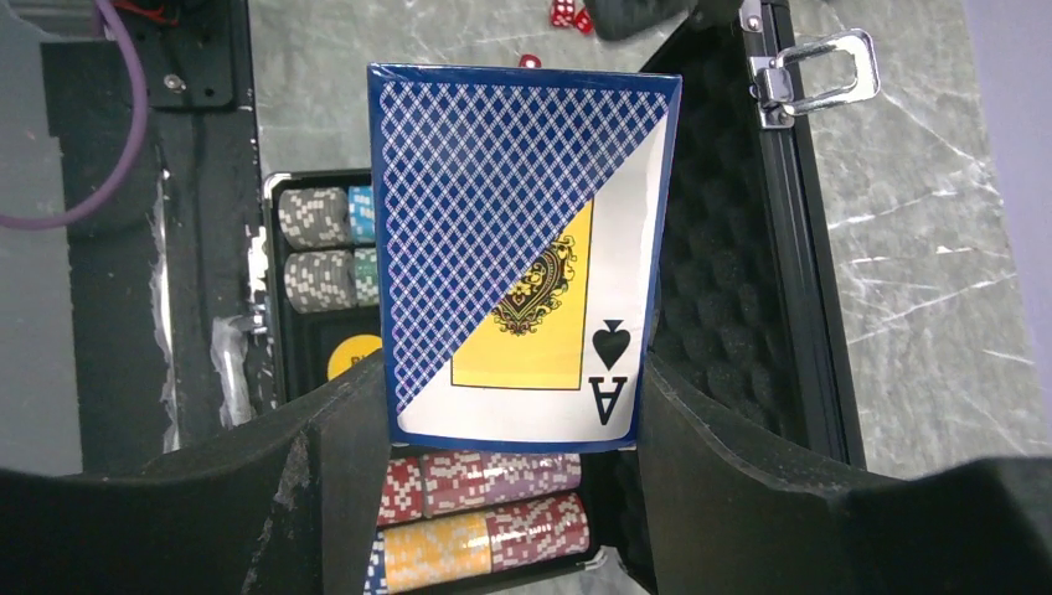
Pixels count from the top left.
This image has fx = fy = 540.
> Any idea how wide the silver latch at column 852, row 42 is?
2.5 centimeters.
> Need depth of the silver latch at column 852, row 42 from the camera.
19.0 centimeters.
